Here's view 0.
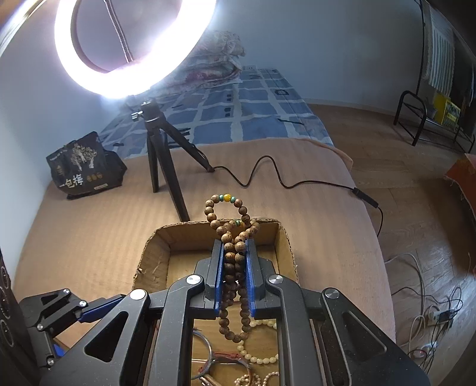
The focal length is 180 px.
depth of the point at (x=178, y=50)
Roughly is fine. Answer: approx. 134 mm
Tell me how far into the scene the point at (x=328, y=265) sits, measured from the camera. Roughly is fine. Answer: approx. 224 mm
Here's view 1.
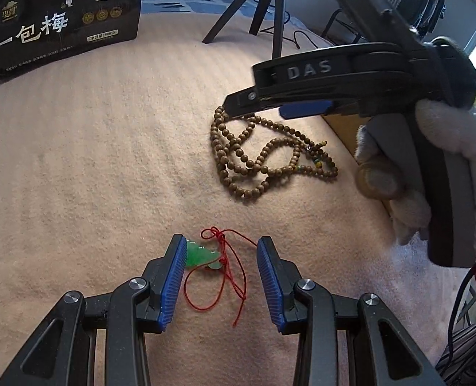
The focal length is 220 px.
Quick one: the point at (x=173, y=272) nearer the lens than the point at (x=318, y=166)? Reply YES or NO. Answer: YES
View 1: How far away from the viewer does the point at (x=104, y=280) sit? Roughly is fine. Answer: approx. 118 mm
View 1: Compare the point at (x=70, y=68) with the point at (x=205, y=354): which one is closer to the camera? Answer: the point at (x=205, y=354)
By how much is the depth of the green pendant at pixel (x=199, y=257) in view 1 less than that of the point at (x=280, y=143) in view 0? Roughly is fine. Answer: 267 mm
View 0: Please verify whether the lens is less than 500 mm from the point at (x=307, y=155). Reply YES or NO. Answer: YES
